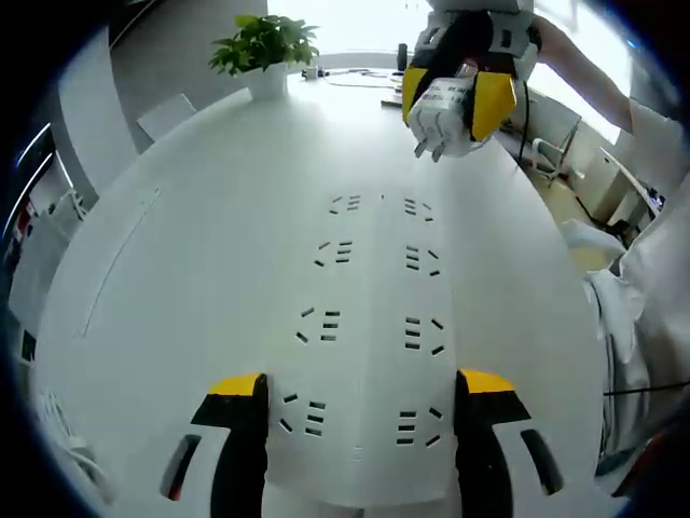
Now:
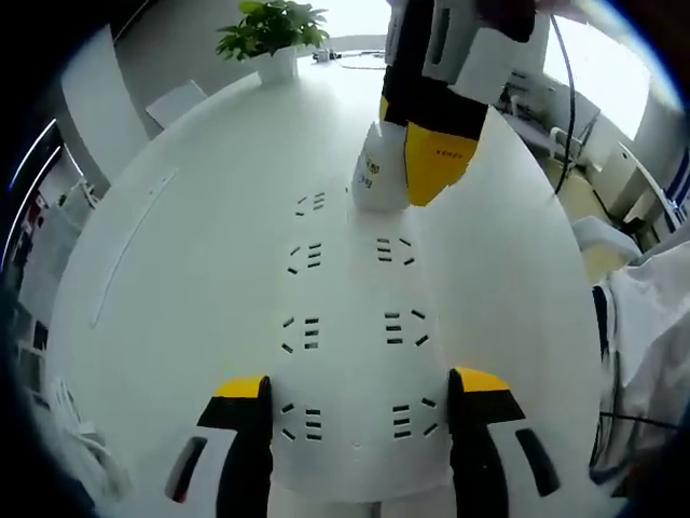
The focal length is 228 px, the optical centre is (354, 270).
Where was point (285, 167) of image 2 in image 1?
[280, 182]
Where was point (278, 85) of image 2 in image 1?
[269, 101]
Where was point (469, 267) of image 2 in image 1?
[468, 276]
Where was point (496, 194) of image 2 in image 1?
[488, 206]
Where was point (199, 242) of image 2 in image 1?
[194, 255]
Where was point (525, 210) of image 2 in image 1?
[516, 220]
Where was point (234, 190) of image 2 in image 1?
[229, 203]
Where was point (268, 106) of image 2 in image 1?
[260, 121]
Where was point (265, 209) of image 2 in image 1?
[262, 223]
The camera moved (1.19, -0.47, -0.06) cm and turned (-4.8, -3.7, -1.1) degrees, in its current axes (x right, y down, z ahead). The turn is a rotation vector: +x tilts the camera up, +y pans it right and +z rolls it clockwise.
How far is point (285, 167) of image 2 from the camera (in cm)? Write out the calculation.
Same point in image 1: (280, 182)
Lens distortion: too large to triangulate
Estimated depth ≈ 23.2 cm
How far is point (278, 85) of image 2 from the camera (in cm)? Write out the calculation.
Same point in image 1: (269, 101)
Lens distortion: too large to triangulate
Estimated depth ≈ 49.1 cm
